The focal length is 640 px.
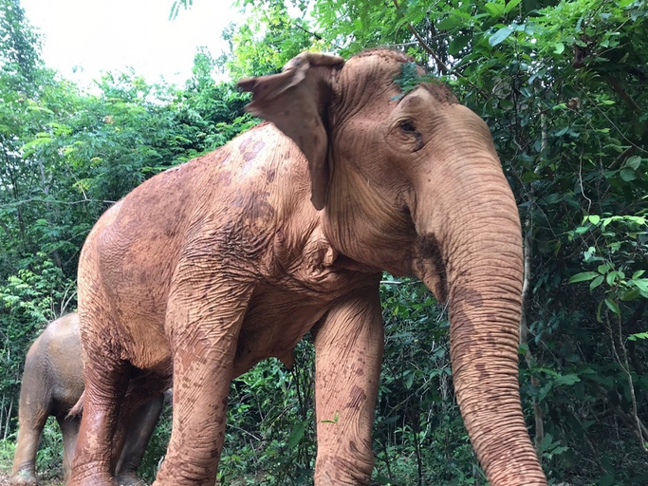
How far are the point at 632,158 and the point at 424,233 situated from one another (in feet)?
4.08

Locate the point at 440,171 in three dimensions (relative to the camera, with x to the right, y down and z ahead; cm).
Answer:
(43, -26, 234)

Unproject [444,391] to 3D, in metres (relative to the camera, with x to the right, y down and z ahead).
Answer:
(0.81, 0.99, 4.27)

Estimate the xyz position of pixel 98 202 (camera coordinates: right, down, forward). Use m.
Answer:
(-3.79, -0.68, 10.72)

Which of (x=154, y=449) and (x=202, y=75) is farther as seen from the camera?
(x=202, y=75)

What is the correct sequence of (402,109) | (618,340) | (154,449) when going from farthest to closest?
(154,449), (618,340), (402,109)

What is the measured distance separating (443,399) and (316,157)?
227cm

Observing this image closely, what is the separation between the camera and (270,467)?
496cm

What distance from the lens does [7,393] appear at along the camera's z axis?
975 cm

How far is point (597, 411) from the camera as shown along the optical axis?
171 inches

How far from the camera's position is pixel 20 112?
1142 centimetres

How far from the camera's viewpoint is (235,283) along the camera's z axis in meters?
3.00

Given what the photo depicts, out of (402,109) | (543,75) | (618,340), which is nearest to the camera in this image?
(402,109)

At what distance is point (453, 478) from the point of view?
393 centimetres

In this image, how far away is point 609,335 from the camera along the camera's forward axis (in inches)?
137

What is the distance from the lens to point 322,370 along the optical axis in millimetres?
3225

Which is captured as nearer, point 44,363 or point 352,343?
point 352,343

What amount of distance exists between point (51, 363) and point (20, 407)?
683 mm

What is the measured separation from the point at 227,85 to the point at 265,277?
973 cm

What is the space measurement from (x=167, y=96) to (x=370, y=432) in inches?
420

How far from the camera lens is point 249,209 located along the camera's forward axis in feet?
9.84

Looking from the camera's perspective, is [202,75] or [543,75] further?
[202,75]

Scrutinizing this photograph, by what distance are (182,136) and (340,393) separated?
8.95 m
